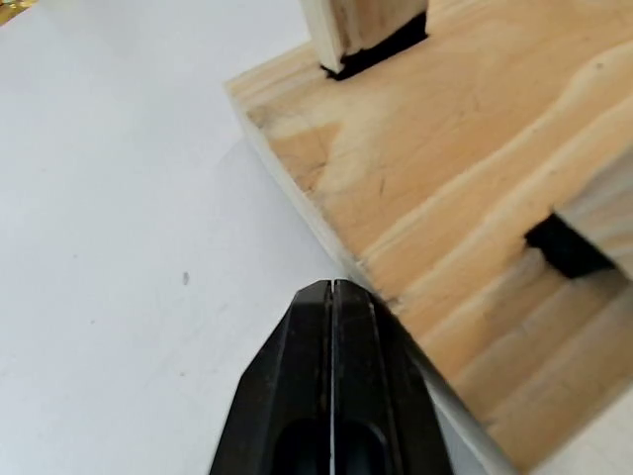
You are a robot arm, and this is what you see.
the point at (195, 324) observed depth - 4.5 in
distance from camera to the point at (314, 315) - 2.8 in
sensor-to-point at (78, 451) distance - 3.9 in
deeper of the point at (448, 248) and the point at (304, 81) - the point at (304, 81)
the point at (545, 380) depth value - 2.6 in
estimated 3D distance, the point at (569, 167) to the point at (314, 315) - 3.3 in
